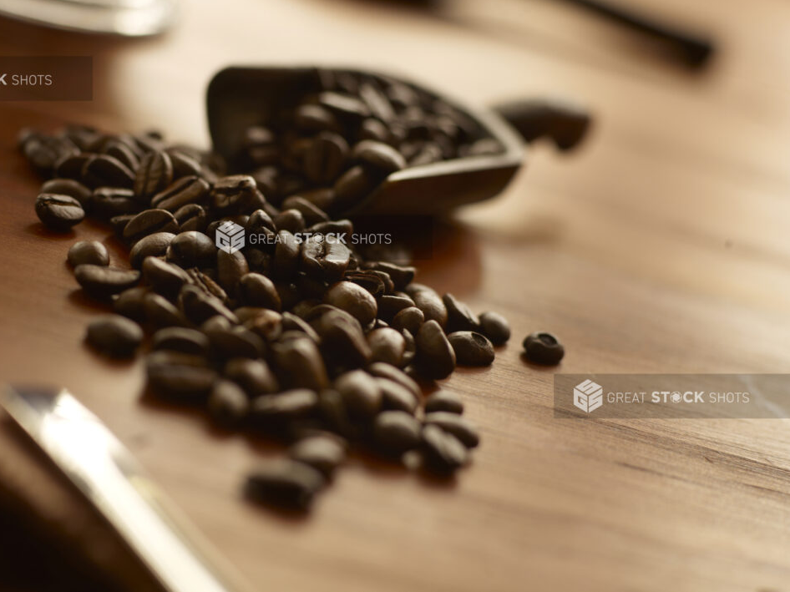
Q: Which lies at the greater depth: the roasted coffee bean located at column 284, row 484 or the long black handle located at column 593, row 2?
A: long black handle
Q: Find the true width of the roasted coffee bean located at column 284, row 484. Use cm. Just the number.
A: 0.7
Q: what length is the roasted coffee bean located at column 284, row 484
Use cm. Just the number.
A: 1.1
